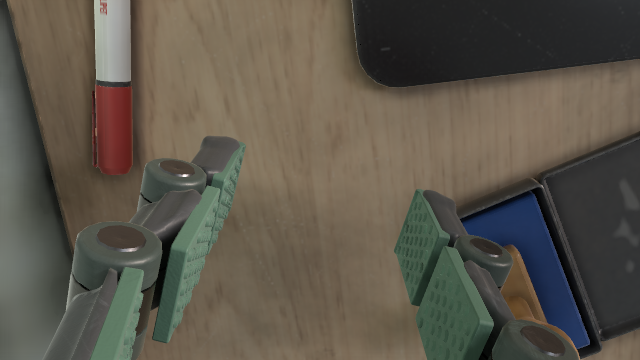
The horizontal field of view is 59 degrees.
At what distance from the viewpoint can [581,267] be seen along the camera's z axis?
0.325 metres

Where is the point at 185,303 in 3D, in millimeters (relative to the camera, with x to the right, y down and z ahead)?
(-31, 28, 130)

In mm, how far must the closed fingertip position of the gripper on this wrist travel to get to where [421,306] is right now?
37

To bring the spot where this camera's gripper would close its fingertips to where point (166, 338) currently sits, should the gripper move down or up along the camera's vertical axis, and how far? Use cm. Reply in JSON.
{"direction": "down", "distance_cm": 2.0}

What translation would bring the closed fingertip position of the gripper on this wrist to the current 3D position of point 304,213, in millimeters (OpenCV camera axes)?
(-9, 5, 153)

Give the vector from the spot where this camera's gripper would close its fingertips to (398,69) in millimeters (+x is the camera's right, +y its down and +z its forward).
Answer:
(38, -68, 112)

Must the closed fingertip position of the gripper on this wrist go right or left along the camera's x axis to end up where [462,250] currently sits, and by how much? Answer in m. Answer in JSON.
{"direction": "right", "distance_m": 0.037}

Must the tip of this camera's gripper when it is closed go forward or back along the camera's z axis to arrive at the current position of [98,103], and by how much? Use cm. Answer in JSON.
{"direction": "forward", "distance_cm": 12.2}

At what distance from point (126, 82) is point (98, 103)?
18 millimetres

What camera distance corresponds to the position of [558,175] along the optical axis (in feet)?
1.018

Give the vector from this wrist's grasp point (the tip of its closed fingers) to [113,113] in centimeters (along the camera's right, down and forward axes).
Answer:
(-10.6, -4.8, 12.2)

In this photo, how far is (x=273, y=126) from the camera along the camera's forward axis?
1.015 ft

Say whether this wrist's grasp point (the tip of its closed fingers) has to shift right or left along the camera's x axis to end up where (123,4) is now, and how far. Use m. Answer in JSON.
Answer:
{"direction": "left", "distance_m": 0.098}

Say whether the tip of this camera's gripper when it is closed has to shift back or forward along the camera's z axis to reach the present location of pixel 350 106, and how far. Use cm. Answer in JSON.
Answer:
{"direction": "forward", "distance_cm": 13.6}

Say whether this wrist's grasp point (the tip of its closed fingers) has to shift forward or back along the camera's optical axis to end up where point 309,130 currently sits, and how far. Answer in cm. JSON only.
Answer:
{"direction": "forward", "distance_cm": 14.0}

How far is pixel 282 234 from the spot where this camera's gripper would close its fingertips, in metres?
0.159

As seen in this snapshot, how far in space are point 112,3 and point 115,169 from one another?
0.275 ft

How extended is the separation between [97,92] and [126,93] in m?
0.014

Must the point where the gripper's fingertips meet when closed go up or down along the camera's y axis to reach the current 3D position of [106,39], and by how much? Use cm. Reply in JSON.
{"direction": "up", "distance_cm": 8.3}

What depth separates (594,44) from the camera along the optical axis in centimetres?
27.7
